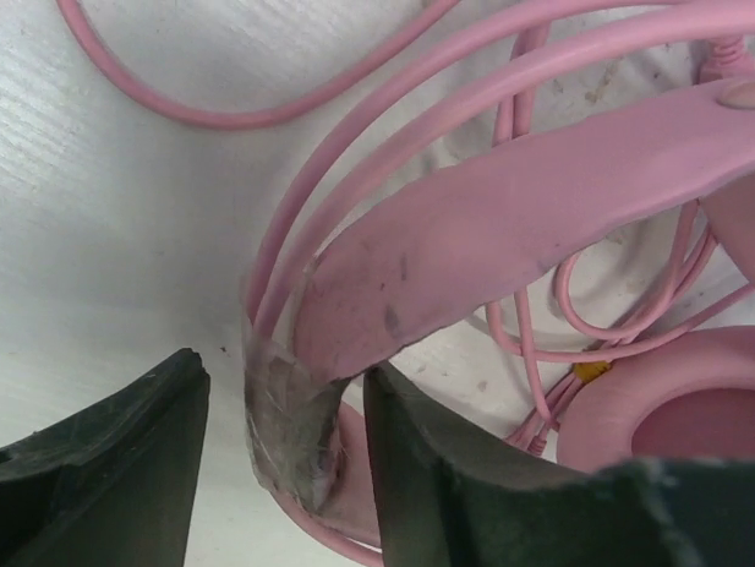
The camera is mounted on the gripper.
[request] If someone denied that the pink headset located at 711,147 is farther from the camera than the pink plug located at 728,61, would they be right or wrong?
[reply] right
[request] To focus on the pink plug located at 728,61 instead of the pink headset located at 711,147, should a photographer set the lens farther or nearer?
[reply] farther
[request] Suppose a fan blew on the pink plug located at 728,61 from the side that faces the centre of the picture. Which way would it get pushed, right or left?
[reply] right
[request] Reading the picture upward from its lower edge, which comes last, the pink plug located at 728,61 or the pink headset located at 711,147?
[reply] the pink plug
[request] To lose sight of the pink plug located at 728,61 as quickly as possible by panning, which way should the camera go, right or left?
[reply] left
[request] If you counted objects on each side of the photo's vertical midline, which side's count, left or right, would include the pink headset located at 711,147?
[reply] right
